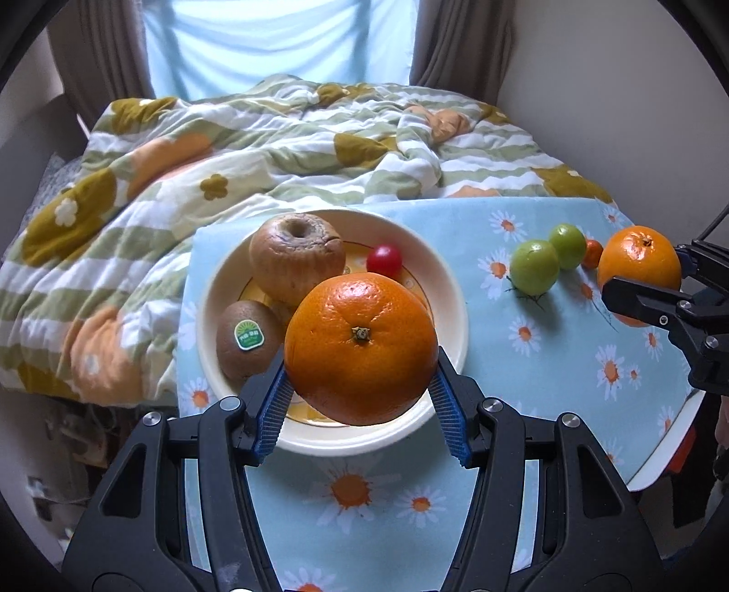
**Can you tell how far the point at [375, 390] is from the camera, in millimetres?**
About 81 mm

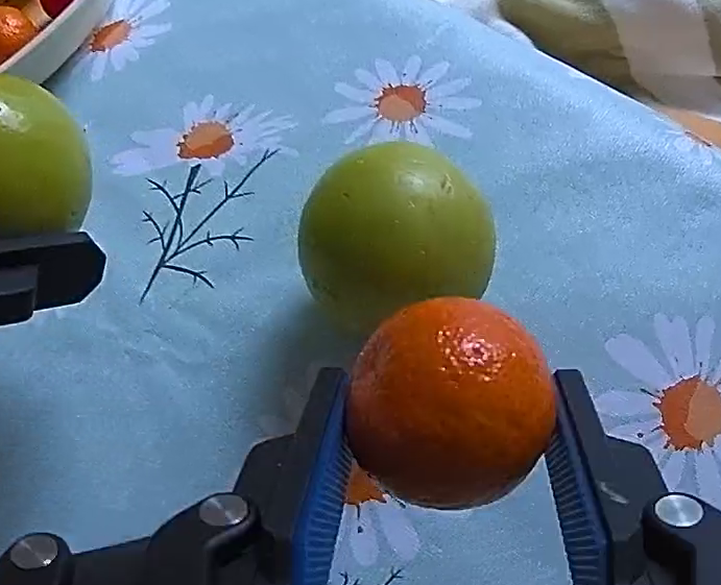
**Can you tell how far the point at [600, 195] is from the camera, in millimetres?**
About 202 mm

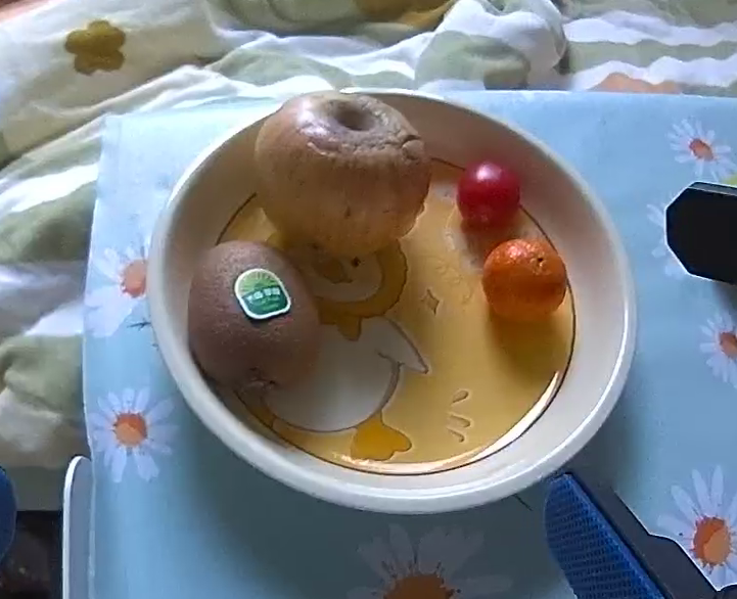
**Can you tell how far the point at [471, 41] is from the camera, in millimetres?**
About 549 mm

